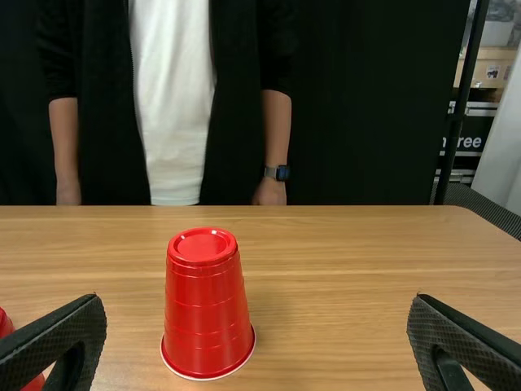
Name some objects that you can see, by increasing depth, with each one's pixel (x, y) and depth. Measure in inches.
red plastic cup: [209, 334], 10.9 in
smartwatch: [280, 173], 27.9 in
black curtain: [27, 175], 32.8 in
black curtain: [374, 80], 35.1 in
black metal pole: [457, 117], 38.5 in

